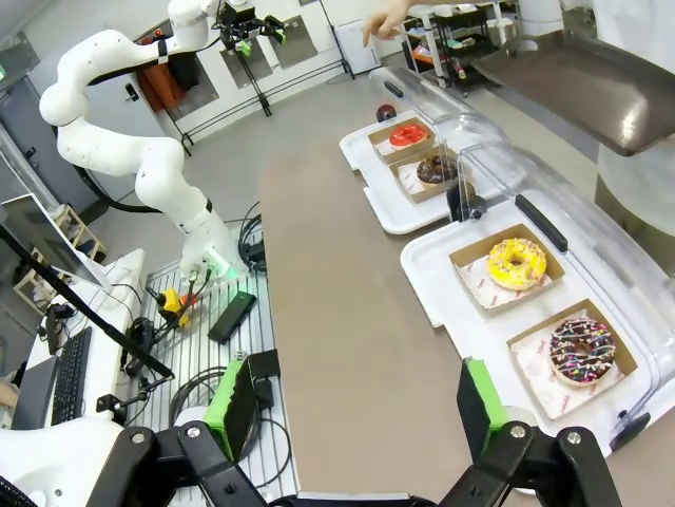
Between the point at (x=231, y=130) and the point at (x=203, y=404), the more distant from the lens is the point at (x=231, y=130).
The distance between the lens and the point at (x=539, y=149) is 206.7 centimeters.
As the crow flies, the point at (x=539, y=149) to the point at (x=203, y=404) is 225.5 centimeters.
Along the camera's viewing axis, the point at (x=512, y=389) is 44.3 centimeters out.
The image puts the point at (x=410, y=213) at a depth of 73.9 centimeters.
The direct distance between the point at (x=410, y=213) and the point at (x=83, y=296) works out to 108.6 centimeters.
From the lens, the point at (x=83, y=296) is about 109.0 centimeters away.
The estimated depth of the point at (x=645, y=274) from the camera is 30.1 centimeters.
